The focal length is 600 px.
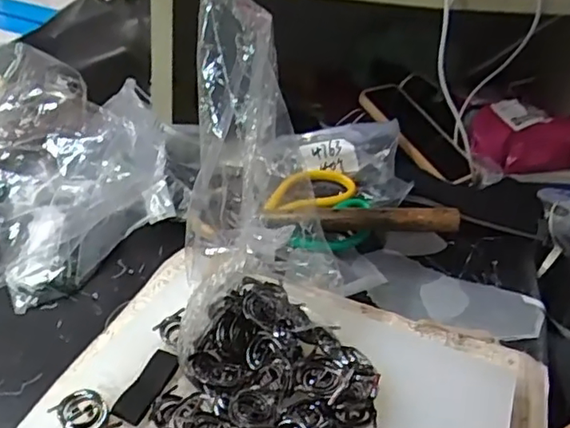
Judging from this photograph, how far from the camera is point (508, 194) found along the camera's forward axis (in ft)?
2.36

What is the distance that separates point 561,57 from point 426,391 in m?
0.64

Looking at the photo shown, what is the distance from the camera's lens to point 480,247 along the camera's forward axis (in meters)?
0.63

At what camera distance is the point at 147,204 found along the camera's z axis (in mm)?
570

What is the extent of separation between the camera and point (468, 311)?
1.752 feet

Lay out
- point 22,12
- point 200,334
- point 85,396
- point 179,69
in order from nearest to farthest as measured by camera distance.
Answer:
point 85,396, point 200,334, point 179,69, point 22,12

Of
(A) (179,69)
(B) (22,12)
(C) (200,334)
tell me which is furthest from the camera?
(B) (22,12)

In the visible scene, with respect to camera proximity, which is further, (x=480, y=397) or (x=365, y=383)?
(x=480, y=397)

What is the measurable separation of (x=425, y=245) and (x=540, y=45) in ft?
1.22

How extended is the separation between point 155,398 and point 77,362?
0.08m

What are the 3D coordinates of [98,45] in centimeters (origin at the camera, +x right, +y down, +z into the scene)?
(-26.1, -23.5, 83.9)

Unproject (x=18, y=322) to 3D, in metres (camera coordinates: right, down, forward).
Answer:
(-0.212, 0.086, 0.469)

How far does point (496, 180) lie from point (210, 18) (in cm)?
48.1

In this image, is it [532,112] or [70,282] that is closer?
[70,282]

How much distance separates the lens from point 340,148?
0.63 meters

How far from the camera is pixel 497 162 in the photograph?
2.432 feet

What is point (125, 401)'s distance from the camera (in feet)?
1.16

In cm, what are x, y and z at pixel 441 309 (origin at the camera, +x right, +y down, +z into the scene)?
(13.9, 8.5, 52.8)

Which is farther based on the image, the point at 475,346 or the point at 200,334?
the point at 475,346

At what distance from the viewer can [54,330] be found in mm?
468

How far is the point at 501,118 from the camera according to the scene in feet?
2.48

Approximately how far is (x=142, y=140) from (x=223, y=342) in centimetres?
27.6

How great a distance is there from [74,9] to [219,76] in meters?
0.66
